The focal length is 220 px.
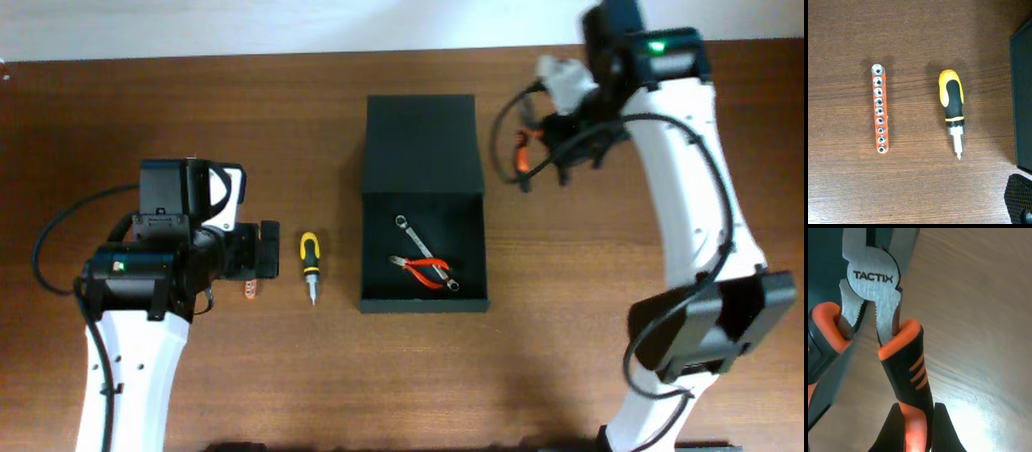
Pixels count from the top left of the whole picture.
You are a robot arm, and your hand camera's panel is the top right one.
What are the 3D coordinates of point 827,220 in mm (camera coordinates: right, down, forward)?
(-131, 153, 306)

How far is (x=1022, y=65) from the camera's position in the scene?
11.54 inches

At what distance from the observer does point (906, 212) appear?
0.31 meters

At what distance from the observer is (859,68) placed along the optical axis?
1.029 ft

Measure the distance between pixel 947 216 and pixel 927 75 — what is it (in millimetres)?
196

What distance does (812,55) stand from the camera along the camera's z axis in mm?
312

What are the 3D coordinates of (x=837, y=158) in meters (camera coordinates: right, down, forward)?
(-0.118, 0.067, 0.309)

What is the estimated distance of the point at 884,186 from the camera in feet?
1.02

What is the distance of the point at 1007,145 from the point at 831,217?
266mm

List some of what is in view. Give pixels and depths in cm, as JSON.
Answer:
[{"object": "screwdriver", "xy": [951, 108], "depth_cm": 29.0}, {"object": "orange bit holder", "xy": [879, 108], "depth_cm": 29.7}]

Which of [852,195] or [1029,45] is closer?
[1029,45]

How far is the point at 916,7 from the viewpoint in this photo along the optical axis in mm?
319

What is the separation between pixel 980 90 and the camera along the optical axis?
319mm

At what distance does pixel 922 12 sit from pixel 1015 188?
28.8 cm

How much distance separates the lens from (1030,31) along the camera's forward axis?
0.27m

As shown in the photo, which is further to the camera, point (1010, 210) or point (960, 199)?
point (960, 199)

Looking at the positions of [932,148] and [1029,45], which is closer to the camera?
[1029,45]

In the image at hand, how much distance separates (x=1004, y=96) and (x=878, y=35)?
197 mm
